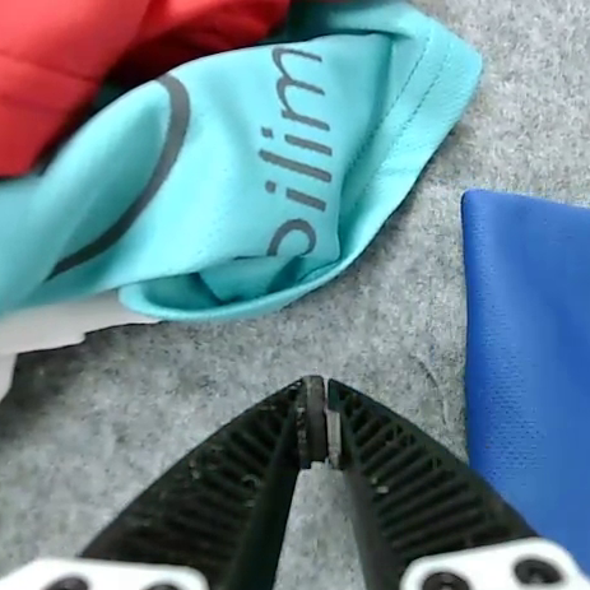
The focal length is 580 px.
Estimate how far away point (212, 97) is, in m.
0.116
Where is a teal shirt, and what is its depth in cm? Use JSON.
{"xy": [228, 185], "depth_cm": 11.6}
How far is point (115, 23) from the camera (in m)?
0.103
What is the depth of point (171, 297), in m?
0.128
